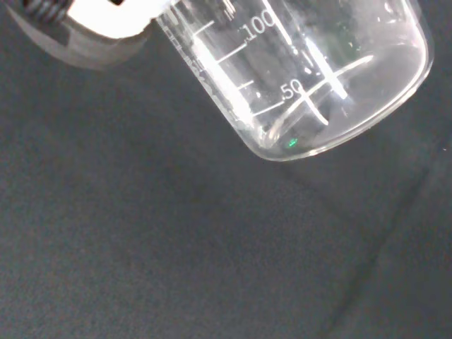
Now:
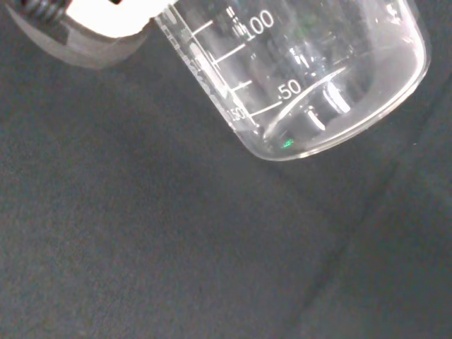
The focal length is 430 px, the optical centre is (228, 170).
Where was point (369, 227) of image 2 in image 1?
[400, 238]
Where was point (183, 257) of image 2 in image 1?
[202, 267]
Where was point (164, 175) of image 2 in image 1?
[181, 180]
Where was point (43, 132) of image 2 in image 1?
[59, 136]
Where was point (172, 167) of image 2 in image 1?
[189, 172]
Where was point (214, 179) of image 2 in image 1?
[232, 185]
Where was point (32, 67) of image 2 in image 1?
[50, 72]
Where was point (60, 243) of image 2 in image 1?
[74, 250]
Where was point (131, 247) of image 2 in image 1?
[147, 256]
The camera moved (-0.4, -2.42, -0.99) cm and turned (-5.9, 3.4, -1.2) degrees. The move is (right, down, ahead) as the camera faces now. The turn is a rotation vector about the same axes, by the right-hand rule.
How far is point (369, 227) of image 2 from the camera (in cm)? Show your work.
Same point in image 1: (400, 238)
Lens distortion: small
With the camera's turn undone = (400, 238) rotated by (5.9, -3.4, 1.2) degrees = (368, 195)
Disparity in y = 195 − 227 = -32 px
Pixels from centre = 195 − 170 = 25 px
Depth = (focal length × move down − pixels from centre × move ahead) / disparity = (430 × (-2.42) − 25 × (-0.99)) / (-32) = (-1040.6 − (-24.75)) / (-32) = -1015.85 / (-32) = 31.7 cm
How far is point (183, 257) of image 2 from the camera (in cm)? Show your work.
Same point in image 1: (202, 267)
Lens distortion: small
With the camera's turn undone = (202, 267) rotated by (5.9, -3.4, 1.2) degrees = (175, 221)
Disparity in y = 221 − 257 = -36 px
Pixels from centre = 221 − 170 = 51 px
Depth = (focal length × move down − pixels from centre × move ahead) / disparity = (430 × (-2.42) − 51 × (-0.99)) / (-36) = (-1040.6 − (-50.49)) / (-36) = -990.11 / (-36) = 27.5 cm
